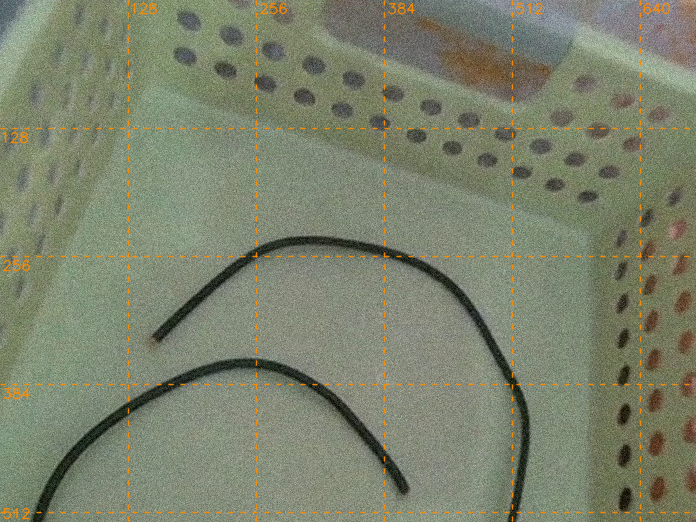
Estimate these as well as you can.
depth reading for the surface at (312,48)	9.9 in
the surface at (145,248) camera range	9.6 in
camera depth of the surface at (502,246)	11.2 in
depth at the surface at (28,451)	8.0 in
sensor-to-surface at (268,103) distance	10.8 in
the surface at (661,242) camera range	9.9 in
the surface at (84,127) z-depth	8.8 in
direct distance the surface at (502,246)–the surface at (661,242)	2.4 in
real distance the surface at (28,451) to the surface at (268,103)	5.7 in
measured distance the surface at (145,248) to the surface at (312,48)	3.5 in
